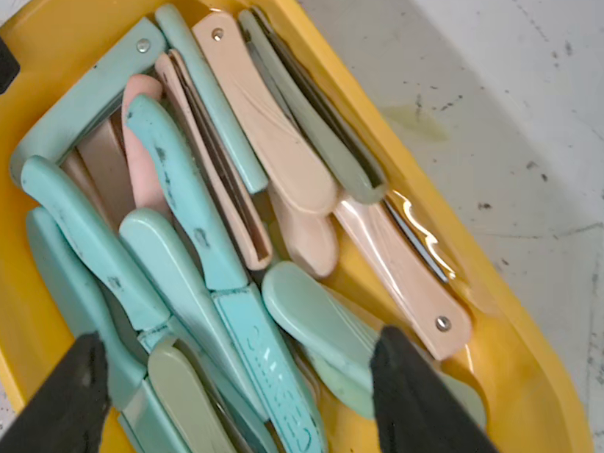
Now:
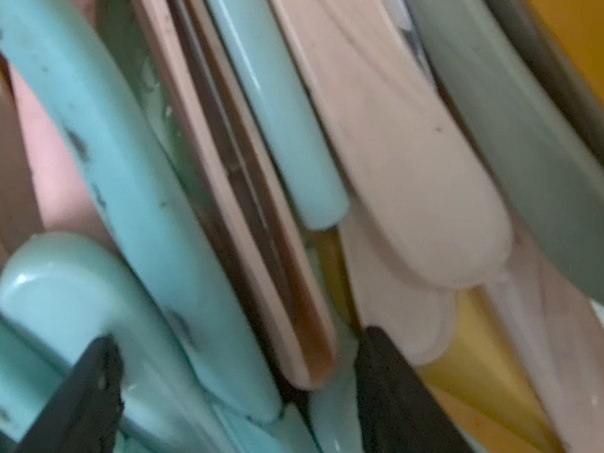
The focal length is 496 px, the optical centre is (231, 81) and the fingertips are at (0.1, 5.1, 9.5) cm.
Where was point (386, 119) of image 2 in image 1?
[276, 140]
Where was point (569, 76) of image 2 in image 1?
[340, 123]
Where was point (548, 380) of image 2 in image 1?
[388, 278]
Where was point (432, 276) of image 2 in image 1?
[303, 207]
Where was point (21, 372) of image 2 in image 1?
[126, 263]
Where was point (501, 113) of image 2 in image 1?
[321, 136]
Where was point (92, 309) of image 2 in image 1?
[157, 240]
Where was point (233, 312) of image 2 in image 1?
[221, 228]
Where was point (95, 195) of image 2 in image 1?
[165, 179]
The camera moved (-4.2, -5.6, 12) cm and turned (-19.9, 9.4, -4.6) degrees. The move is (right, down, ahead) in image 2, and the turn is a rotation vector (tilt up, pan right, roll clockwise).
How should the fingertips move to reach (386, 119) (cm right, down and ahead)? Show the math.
Match in image 1: (276, 140)
Lens distortion: small
Corrected for the turn = (276, 140) rotated by (19.9, -9.4, 4.6) degrees = (196, -35)
Parallax in x = 196 - 386 = -190 px
Pixels from centre = 196 - 231 = -35 px
Depth = (focal length × move right - pixels from centre × move ahead) / parallax = (496 × (-4.2) - (-35) × 12) / (-190) = (-2083.2 - (-420)) / (-190) = -1663.2 / (-190) = 8.8 cm
Right of the camera = (x - centre x) × depth / focal length = (386 - 231) × 8.8 / 496 = 2.8 cm
Down from the camera = (y - centre y) × depth / focal length = (119 - 81) × 8.8 / 496 = 0.7 cm
Offset = (right, down, depth) - fingertips = (2.8, 0.7, 8.8) - (0.1, 5.1, 9.5) = (2.7, -4.4, -0.7) cm
If I closed now, would that point be between the fingertips? no
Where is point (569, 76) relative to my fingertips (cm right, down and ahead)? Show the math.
Match in image 1: (340, 123)
Lens distortion: small
Corrected for the turn = (340, 123) rotated by (19.9, -9.4, 4.6) degrees = (261, -46)
Parallax in x = 261 - 569 = -308 px
Pixels from centre = 261 - 231 = 30 px
Depth = (focal length × move right - pixels from centre × move ahead) / parallax = (496 × (-4.2) - 30 × 12) / (-308) = (-2083.2 - 360) / (-308) = -2443.2 / (-308) = 7.9 cm
Right of the camera = (x - centre x) × depth / focal length = (569 - 231) × 7.9 / 496 = 5.4 cm
Down from the camera = (y - centre y) × depth / focal length = (76 - 81) × 7.9 / 496 = -0.1 cm
Offset = (right, down, depth) - fingertips = (5.4, -0.1, 7.9) - (0.1, 5.1, 9.5) = (5.3, -5.2, -1.6) cm
If I closed now, would that point be between the fingertips? no
